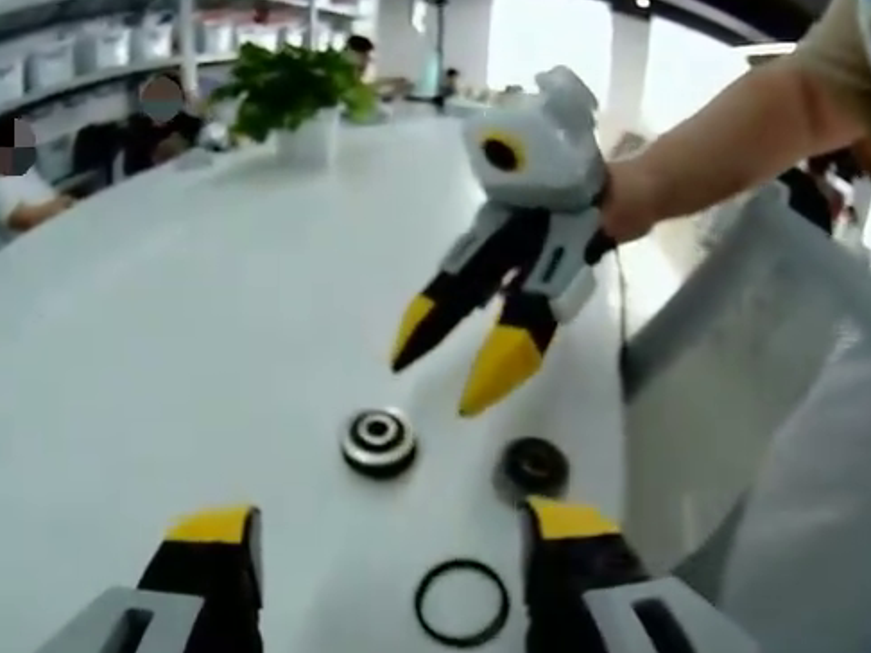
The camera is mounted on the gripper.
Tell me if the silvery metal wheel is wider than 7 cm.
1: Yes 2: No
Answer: 2
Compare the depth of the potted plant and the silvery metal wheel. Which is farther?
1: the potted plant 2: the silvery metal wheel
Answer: 1
